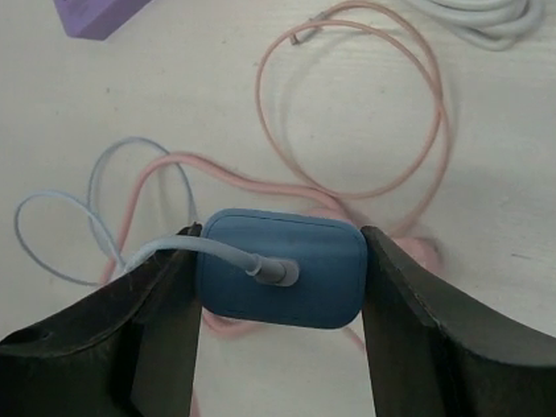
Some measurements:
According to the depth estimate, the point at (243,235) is 12.8 cm from the camera.
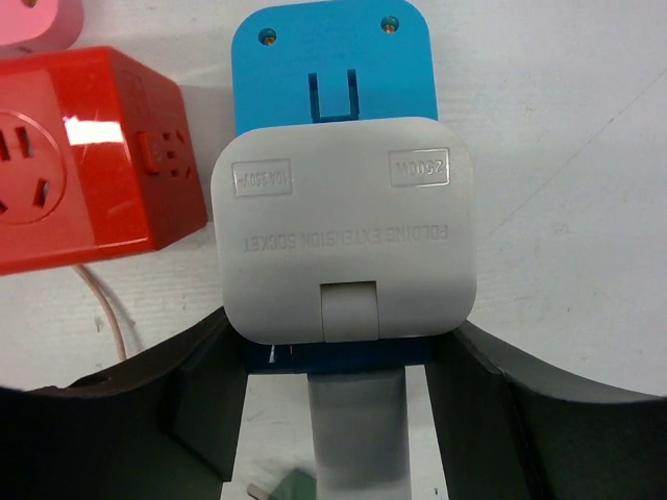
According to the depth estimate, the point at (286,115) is 12.4 cm from the camera.
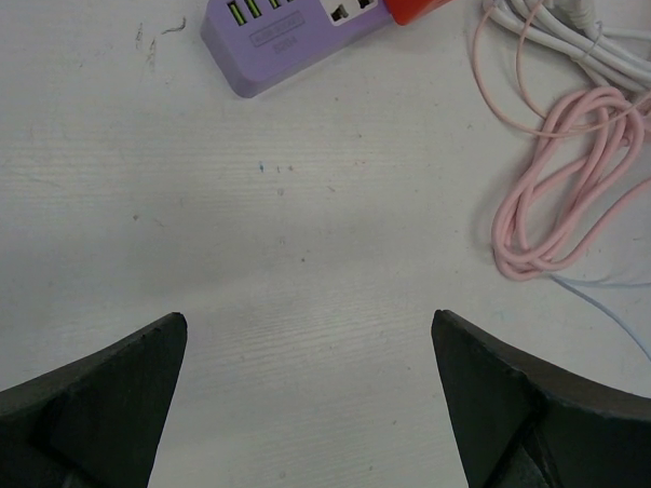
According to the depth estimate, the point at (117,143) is 23.2 cm from the camera.
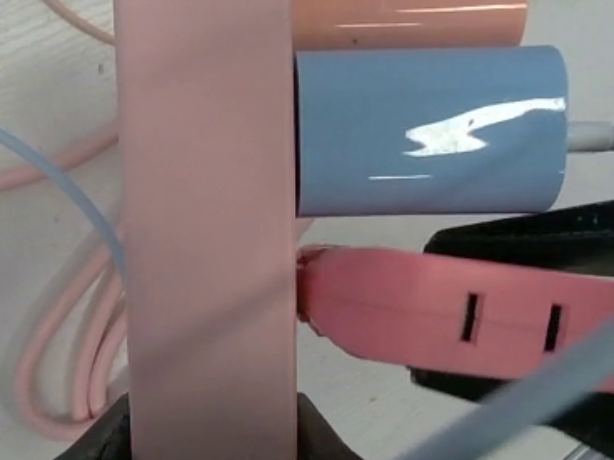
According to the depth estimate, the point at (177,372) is 9.8 cm from the camera.
